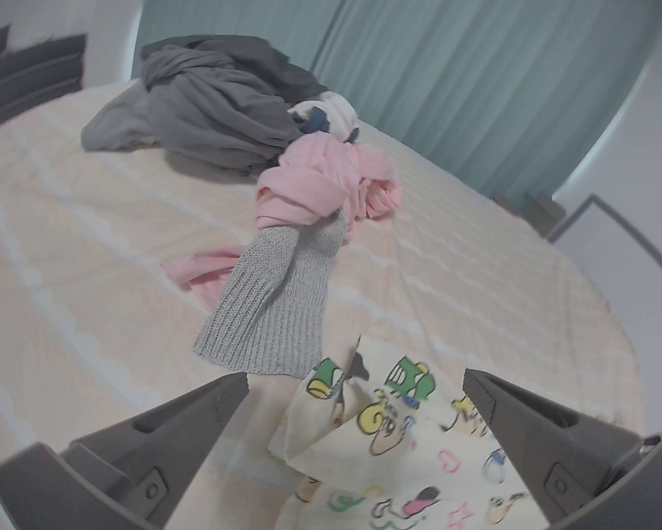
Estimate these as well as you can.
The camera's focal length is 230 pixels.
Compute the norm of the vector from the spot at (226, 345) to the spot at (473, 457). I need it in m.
Roughly 0.183 m

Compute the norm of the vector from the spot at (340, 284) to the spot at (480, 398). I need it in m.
Roughly 0.169 m

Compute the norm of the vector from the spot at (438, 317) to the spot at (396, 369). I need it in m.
Roughly 0.124 m

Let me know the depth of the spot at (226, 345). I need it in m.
Roughly 0.139 m

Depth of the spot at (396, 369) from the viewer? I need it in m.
Roughly 0.155 m

